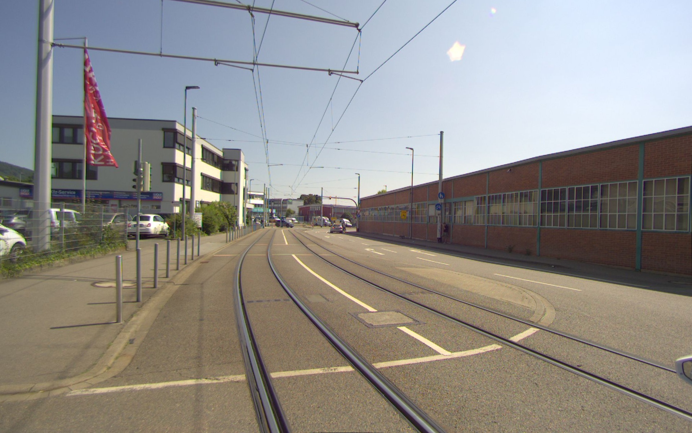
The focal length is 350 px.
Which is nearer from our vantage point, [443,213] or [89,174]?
[443,213]

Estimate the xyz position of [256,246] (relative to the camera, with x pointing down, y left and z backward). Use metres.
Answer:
(1.37, 4.81, -18.42)

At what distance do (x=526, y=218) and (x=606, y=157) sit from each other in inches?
214

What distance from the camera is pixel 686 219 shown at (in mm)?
13011

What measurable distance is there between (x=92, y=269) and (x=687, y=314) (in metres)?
12.8

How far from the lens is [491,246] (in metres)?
23.1

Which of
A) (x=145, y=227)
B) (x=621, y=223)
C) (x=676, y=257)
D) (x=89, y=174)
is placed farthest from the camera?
(x=89, y=174)

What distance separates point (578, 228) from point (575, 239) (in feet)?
1.73

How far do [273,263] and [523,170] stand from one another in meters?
15.9

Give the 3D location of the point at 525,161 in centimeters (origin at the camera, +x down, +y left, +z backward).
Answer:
(-316, -1013, -2033)

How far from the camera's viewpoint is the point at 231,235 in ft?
84.8

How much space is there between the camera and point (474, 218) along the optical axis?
25.6 meters

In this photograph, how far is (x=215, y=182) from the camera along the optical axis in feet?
171

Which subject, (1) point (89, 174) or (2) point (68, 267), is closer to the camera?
(2) point (68, 267)

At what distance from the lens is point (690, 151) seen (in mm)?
12925

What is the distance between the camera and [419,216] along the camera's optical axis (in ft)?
116

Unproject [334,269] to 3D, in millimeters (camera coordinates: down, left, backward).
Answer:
(1456, 425, -10776)

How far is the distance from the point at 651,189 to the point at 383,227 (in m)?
34.4

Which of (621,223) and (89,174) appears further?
(89,174)

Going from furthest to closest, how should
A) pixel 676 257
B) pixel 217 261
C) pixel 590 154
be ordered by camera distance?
pixel 590 154 > pixel 676 257 > pixel 217 261

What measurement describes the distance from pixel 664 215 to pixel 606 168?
9.55 feet

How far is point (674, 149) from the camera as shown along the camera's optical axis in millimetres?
13397

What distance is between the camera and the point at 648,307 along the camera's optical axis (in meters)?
7.01
